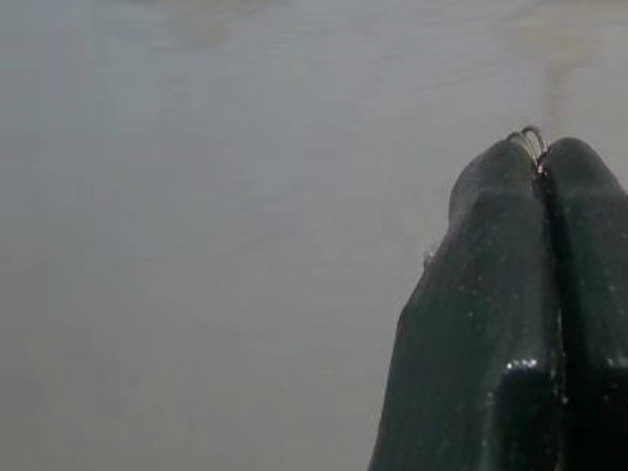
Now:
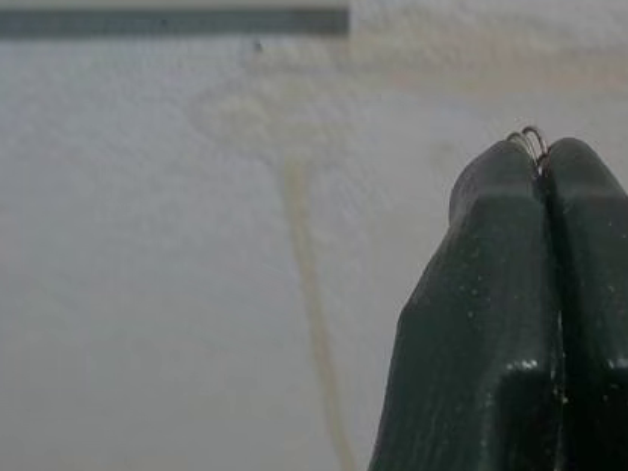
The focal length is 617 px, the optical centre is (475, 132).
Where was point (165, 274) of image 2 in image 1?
[425, 163]
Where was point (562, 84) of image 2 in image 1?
out of view
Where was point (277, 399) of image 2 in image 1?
hidden
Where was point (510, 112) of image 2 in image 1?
out of view
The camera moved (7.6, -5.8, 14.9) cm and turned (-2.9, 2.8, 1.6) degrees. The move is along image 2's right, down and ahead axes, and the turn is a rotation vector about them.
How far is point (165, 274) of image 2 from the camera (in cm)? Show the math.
Match in image 1: (425, 163)
Lens distortion: small
With the camera's turn undone = (425, 163) rotated by (2.9, -2.8, -1.6) degrees = (395, 134)
Disparity in x = 395 - 165 = 230 px
Pixels from centre = 395 - 475 = -80 px
Depth = (focal length · move right - pixels from centre · move ahead) / disparity = (617 · 7.6 - (-80) · 14.9) / 230 = (4689.2 - (-1192)) / 230 = 5881.2 / 230 = 25.6 cm
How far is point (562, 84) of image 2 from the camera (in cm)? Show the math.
Match in image 1: out of view, so can't triangulate
Estimated depth ≈ 22.1 cm
